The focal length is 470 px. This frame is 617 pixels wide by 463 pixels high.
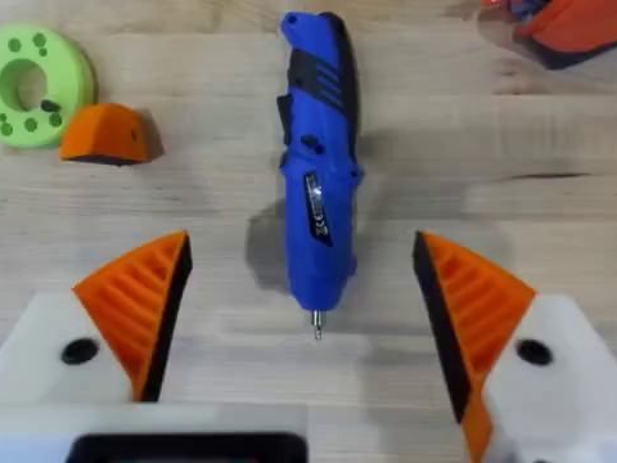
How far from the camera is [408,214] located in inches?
13.85

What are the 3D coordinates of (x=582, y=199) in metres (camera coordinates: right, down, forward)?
(0.200, -0.023, 0.345)

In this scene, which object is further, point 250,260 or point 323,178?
point 250,260

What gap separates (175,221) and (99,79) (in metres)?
0.122

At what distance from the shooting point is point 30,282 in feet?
1.213

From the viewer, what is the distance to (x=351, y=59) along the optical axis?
1.040 ft

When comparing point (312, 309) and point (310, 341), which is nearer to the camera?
point (312, 309)

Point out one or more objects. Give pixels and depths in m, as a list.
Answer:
- blue screwdriver [316, 153]: 0.311 m

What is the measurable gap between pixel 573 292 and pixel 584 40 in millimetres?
177

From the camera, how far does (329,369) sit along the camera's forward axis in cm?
36.6

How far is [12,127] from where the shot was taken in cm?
34.0

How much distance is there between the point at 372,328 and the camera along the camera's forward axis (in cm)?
36.2

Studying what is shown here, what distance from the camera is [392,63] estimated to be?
341 millimetres

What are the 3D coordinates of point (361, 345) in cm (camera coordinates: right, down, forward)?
(4.1, 8.7, 36.3)

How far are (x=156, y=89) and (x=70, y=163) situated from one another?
89 mm

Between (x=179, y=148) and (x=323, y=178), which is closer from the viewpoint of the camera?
(x=323, y=178)

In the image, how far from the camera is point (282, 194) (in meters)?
0.354

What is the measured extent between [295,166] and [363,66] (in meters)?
0.096
